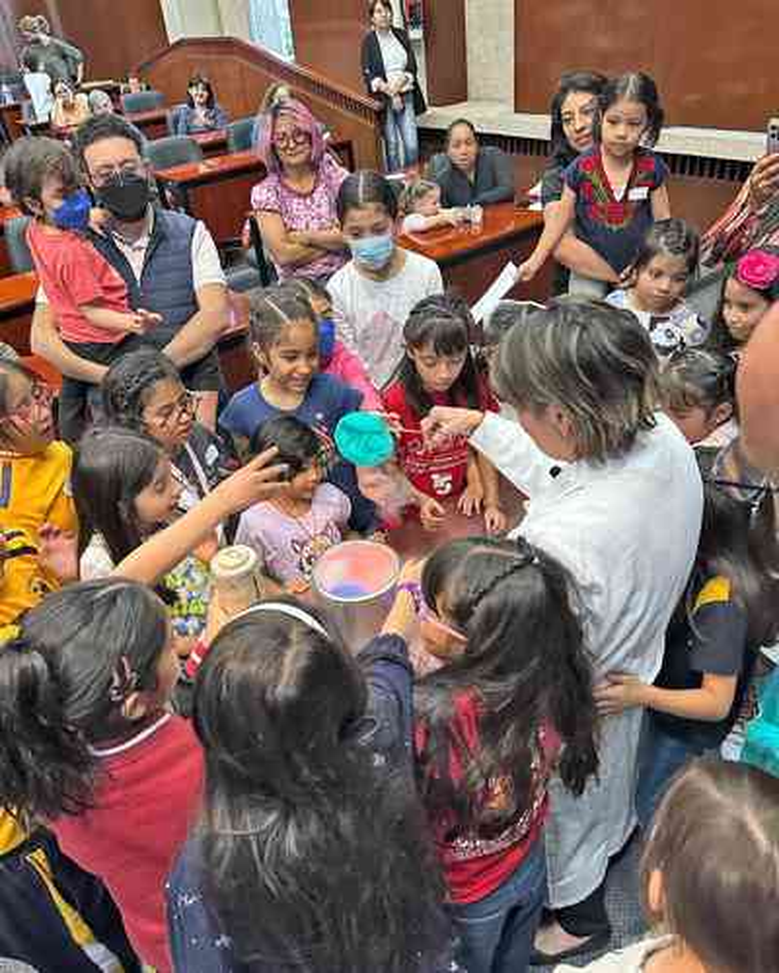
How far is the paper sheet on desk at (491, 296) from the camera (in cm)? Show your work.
Edge pixels: (517, 266), (473, 320)
Real size ≈ 20.8 cm
Size in pixels = sqrt((517 - 473)^2 + (320 - 266)^2) = 70 px
Focal length ≈ 750 px
Distance from the camera = focal length * real size / size in pixels = 750 * 20.8 / 70 = 222.9 cm
